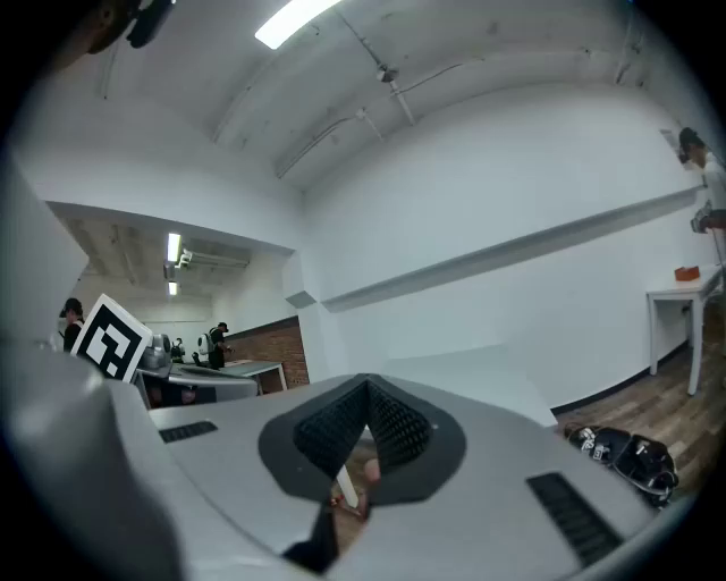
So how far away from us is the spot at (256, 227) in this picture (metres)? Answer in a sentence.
The photo places the spot at (256, 227) at a depth of 1.52 m.
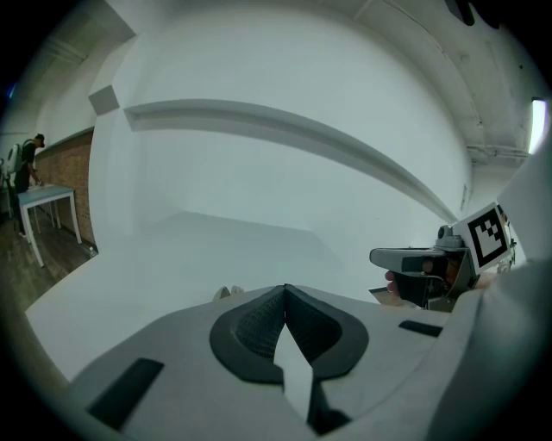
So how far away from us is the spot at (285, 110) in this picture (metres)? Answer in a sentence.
The photo places the spot at (285, 110) at a depth of 0.63 m.
